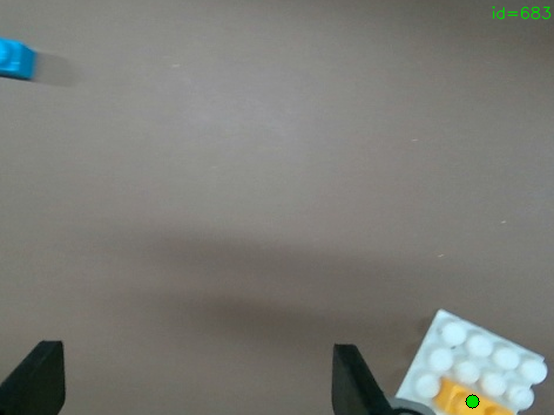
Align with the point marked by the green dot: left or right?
right
